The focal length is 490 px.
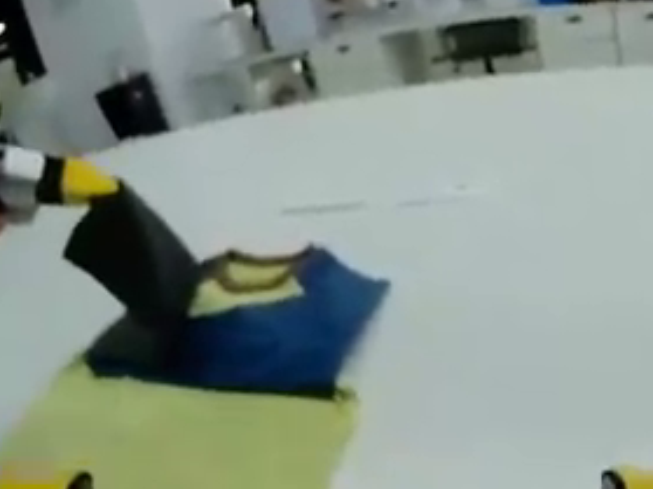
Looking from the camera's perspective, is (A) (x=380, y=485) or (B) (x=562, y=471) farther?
(A) (x=380, y=485)

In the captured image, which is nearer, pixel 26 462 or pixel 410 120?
pixel 26 462

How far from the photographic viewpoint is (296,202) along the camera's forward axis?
29.20 inches

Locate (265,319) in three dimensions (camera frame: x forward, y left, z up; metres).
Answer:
(0.494, 0.061, -0.075)

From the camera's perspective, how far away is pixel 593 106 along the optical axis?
77.5 cm

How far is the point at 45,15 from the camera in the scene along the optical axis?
287.5 centimetres

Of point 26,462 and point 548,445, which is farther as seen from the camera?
point 26,462

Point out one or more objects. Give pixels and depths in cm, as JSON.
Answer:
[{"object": "shirt", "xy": [202, 401], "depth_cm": 42.0}, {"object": "table", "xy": [612, 260], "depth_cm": 42.4}]

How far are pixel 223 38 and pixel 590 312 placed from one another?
282.0 centimetres

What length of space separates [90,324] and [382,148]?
1.782ft

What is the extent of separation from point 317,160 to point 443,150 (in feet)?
0.754

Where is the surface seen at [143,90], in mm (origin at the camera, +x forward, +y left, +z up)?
(2808, 1122, 951)

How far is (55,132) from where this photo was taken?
11.164 ft

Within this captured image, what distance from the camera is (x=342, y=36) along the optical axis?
2450 mm

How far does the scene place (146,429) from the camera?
405 mm

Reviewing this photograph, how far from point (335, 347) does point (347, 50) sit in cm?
232.4

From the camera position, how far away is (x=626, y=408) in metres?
0.288

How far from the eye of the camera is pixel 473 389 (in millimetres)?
350
